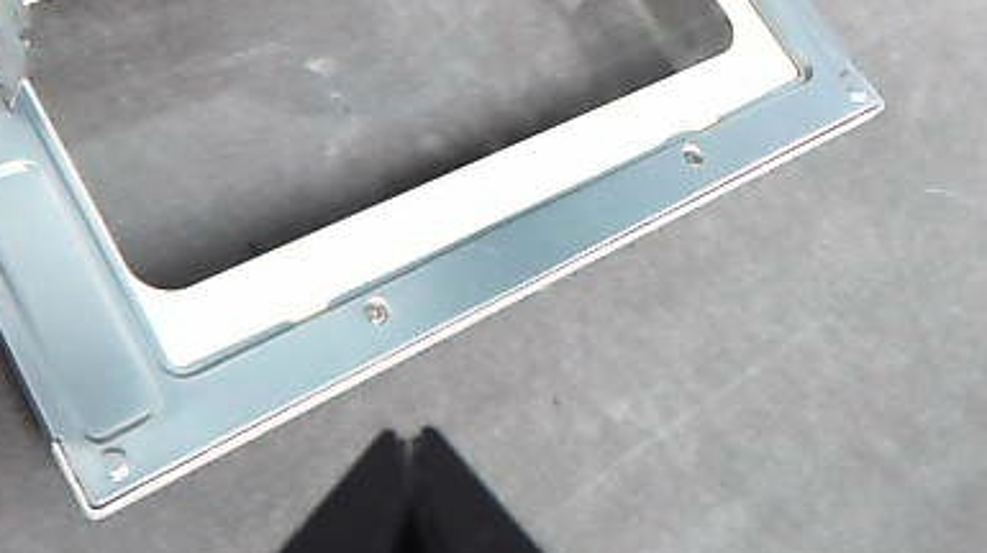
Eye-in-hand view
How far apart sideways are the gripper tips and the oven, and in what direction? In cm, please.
4.2 cm left.
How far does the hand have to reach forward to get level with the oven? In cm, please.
26.9 cm.
